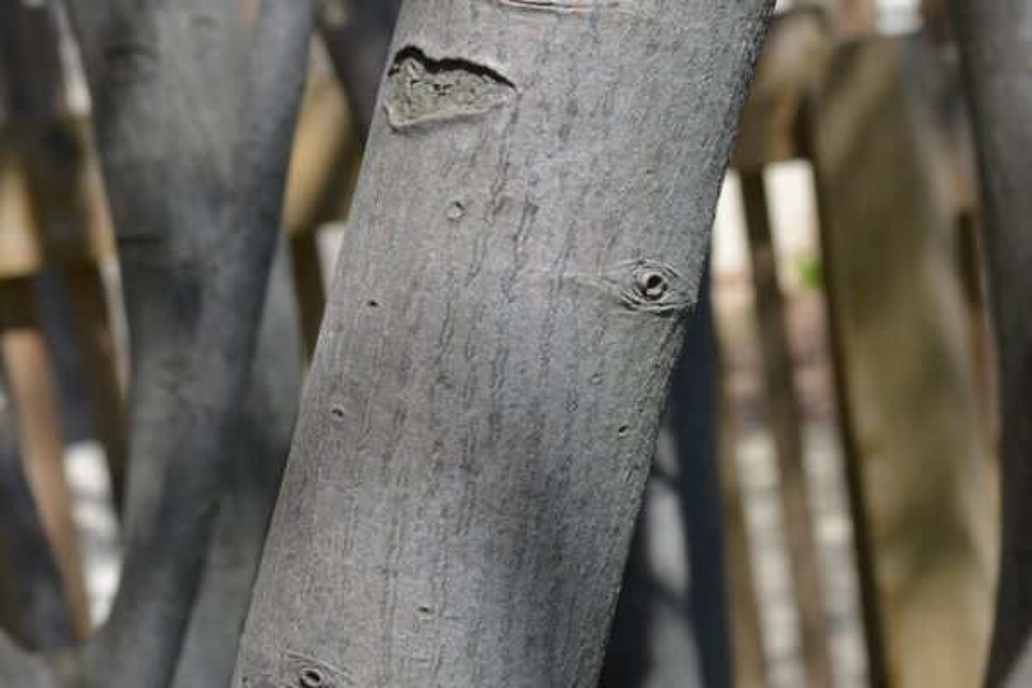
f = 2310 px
What's the end-to-end length of the dark bark knot seen at (441,88)?
Answer: 34 mm.
